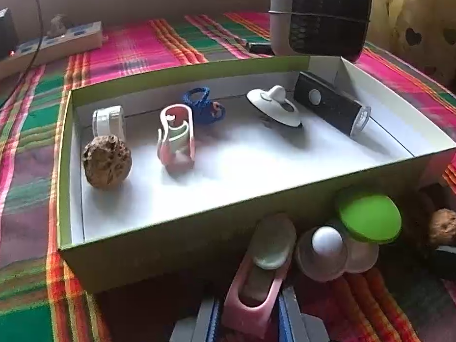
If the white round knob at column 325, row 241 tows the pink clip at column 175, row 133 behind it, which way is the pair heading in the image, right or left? Right
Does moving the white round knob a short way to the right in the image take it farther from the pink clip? Yes
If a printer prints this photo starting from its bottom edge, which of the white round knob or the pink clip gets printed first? The white round knob
